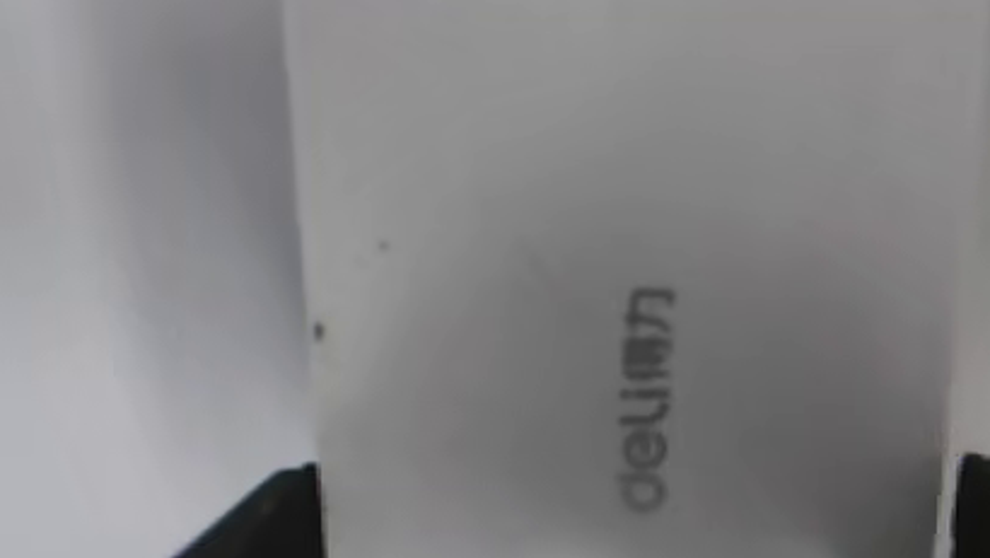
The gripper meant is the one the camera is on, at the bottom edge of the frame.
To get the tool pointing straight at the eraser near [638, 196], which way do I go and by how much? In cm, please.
You'd go 0.0 centimetres to the left and 3.9 centimetres up.
